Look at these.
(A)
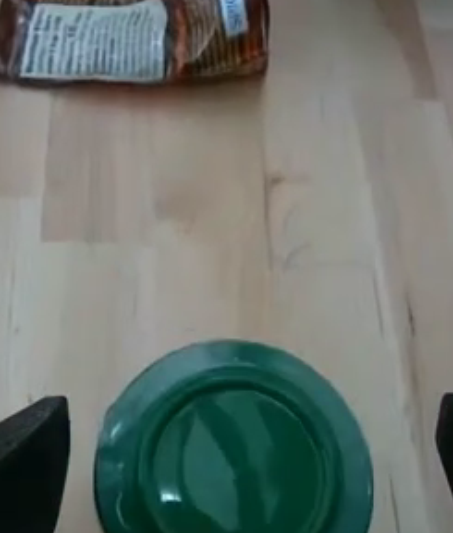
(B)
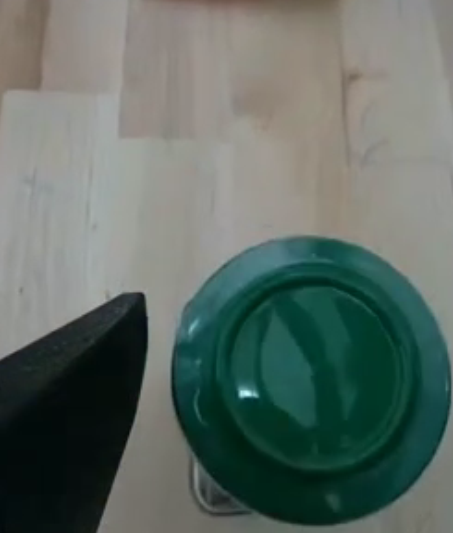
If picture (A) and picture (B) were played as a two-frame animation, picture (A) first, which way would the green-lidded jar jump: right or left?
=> right
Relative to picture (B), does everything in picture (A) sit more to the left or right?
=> left
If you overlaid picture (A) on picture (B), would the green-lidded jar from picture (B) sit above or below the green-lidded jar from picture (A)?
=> above
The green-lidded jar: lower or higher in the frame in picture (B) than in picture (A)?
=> higher
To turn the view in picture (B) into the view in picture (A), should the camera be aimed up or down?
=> up
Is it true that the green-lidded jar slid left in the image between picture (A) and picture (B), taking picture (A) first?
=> no
